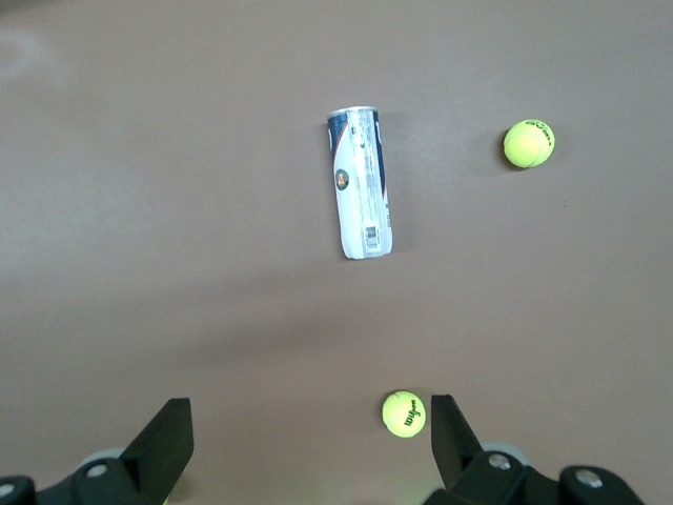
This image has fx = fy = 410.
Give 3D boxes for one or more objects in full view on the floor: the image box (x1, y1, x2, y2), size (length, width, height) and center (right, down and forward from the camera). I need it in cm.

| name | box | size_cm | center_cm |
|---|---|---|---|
| yellow tennis ball | [504, 119, 555, 168] | [6.6, 5.8, 5.8] | [27.4, -15.7, 58.6] |

